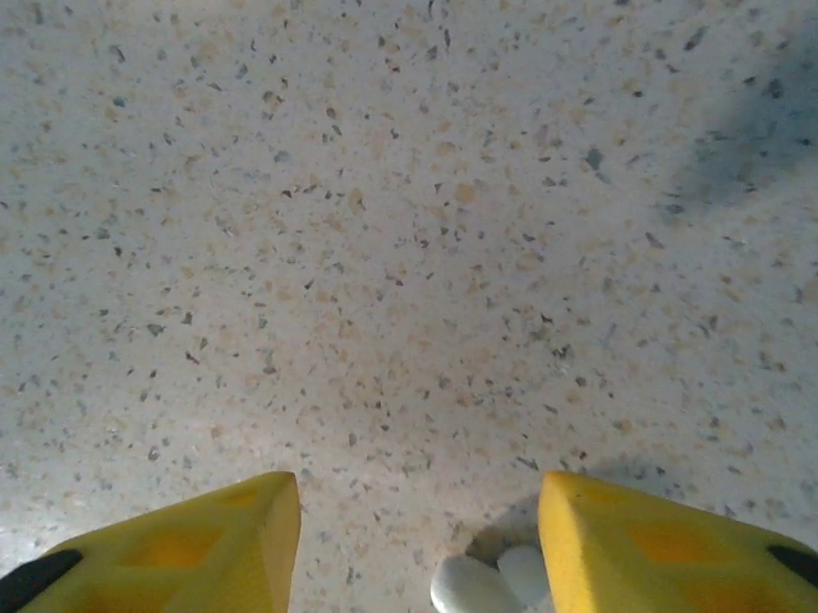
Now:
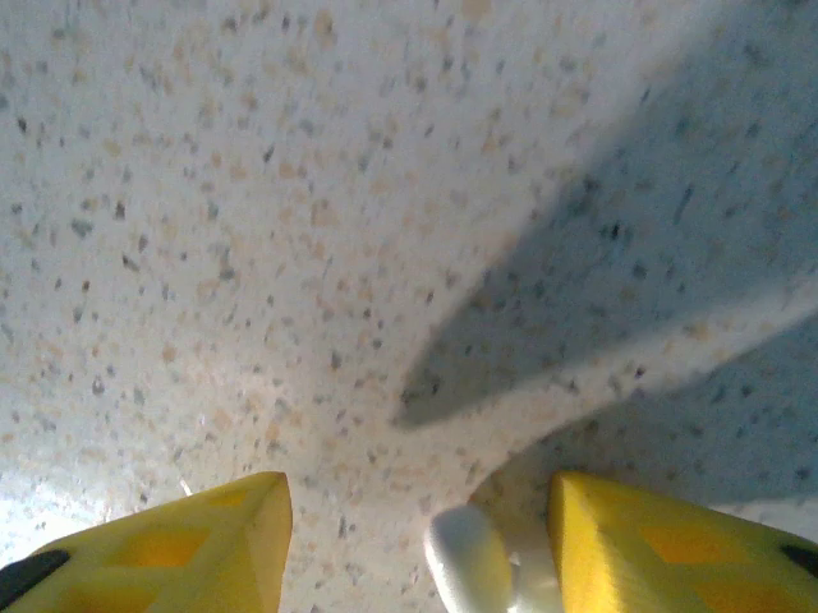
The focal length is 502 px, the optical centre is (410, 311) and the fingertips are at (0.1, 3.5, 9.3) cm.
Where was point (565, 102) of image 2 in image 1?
[527, 262]
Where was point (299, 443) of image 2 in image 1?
[319, 505]
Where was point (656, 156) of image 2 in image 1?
[590, 302]
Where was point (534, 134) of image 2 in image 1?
[505, 282]
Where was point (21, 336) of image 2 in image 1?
[92, 411]
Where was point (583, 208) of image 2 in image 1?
[540, 335]
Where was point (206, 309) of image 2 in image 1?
[251, 396]
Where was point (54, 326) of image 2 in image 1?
[122, 404]
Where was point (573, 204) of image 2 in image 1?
[533, 332]
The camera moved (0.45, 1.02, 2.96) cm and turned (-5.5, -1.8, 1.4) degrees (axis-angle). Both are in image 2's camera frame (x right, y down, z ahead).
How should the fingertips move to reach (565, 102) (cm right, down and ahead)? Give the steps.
In image 1: (527, 262)
Lens distortion: small
Without the rotation = (527, 262) rotated by (5.5, 1.8, -1.4) degrees = (544, 209)
Shift in y = 209 - 102 = 107 px
Pixels from centre = 209 - 311 = -102 px
Depth = (focal length * move down - pixels from centre * move ahead) / shift = (502 * 1.02 - (-102) * 2.96) / 107 = (512.04 - (-301.92)) / 107 = 813.96 / 107 = 7.6 cm
Right of the camera = (x - centre x) * depth / focal length = (565 - 410) * 7.6 / 502 = 2.3 cm
Down from the camera = (y - centre y) * depth / focal length = (102 - 311) * 7.6 / 502 = -3.2 cm
From the fingertips = (right, down, depth) - fingertips = (2.3, -3.2, 7.6) - (0.1, 3.5, 9.3) = (2.2, -6.7, -1.7) cm
Between the fingers? no
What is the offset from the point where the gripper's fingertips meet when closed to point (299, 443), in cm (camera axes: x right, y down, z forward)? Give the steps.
In image 1: (319, 505)
Lens distortion: small
Without the rotation = (319, 505) rotated by (5.5, 1.8, -1.4) degrees = (342, 453)
Shift in x = 342 - 299 = 43 px
Pixels from centre = 342 - 410 = -68 px
Depth = (focal length * move right - pixels from centre * move ahead) / shift = (502 * 0.45 - (-68) * 2.96) / 43 = (225.9 - (-201.28)) / 43 = 427.18 / 43 = 9.9 cm
Right of the camera = (x - centre x) * depth / focal length = (299 - 410) * 9.9 / 502 = -2.2 cm
Down from the camera = (y - centre y) * depth / focal length = (443 - 311) * 9.9 / 502 = 2.6 cm
From the fingertips = (right, down, depth) - fingertips = (-2.2, 2.6, 9.9) - (0.1, 3.5, 9.3) = (-2.3, -0.9, 0.6) cm
Between the fingers? maybe
